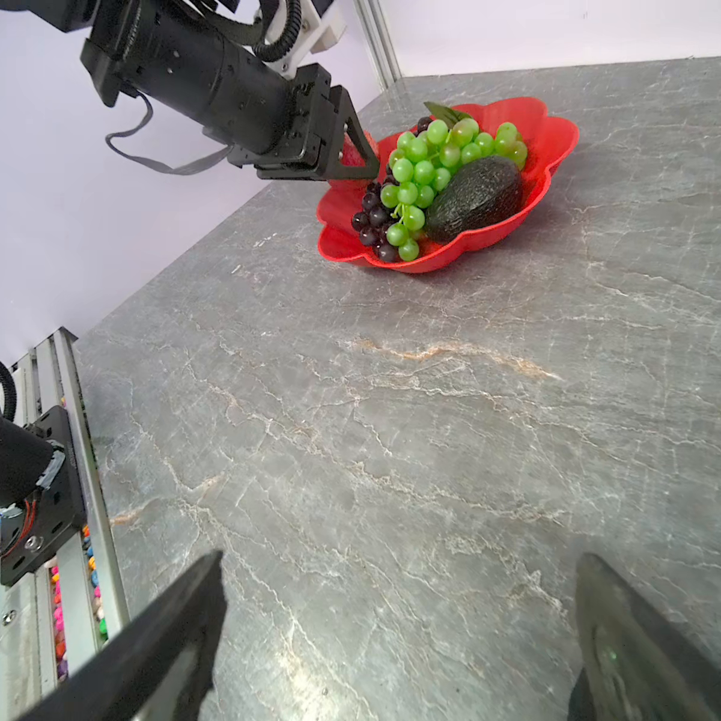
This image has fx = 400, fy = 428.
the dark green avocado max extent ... 8.2cm
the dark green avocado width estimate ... 5.1cm
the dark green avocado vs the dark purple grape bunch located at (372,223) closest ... the dark green avocado
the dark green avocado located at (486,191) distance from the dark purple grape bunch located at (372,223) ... 12.0cm
